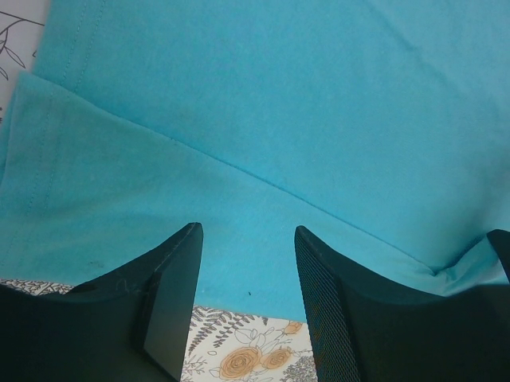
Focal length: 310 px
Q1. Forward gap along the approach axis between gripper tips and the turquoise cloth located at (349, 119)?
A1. 0.092 meters along the approach axis.

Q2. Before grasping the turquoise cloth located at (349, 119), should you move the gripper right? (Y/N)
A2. Y

